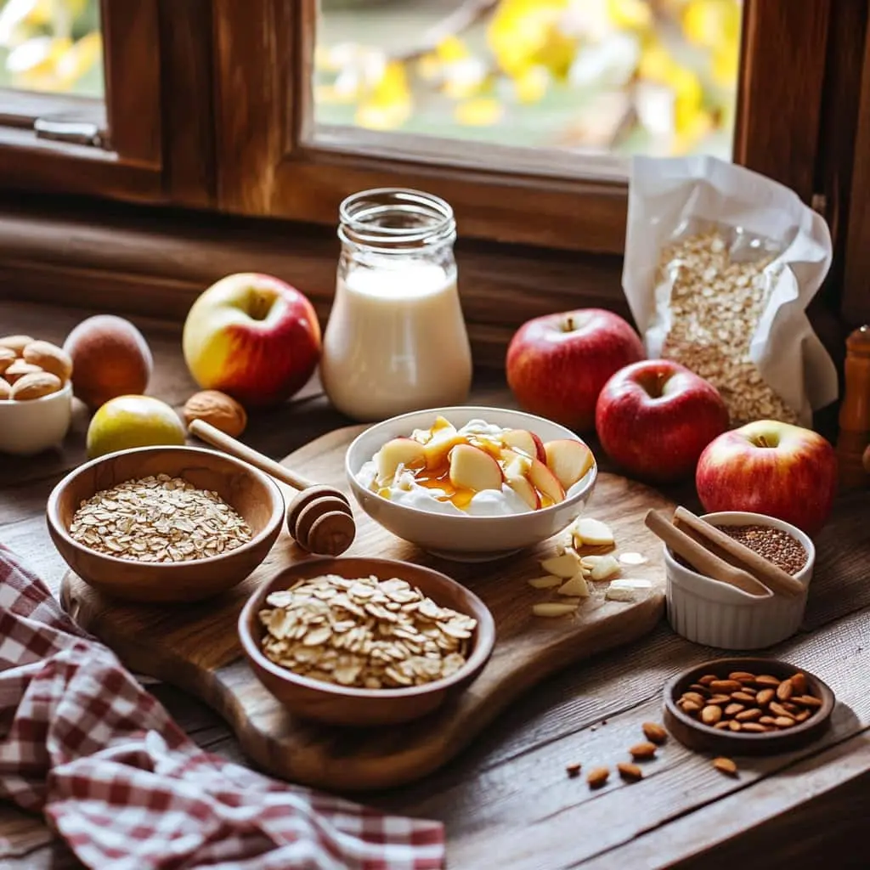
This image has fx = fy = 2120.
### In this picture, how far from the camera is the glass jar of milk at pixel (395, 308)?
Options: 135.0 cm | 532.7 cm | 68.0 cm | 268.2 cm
135.0 cm

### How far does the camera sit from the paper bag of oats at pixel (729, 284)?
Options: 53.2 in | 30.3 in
53.2 in

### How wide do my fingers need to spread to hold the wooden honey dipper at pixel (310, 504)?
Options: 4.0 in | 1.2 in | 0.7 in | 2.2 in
1.2 in

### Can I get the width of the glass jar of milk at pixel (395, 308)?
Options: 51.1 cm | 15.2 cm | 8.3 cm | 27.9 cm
8.3 cm

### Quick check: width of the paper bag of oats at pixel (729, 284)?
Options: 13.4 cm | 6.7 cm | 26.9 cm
13.4 cm

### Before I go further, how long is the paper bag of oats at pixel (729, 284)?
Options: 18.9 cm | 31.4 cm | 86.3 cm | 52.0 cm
18.9 cm

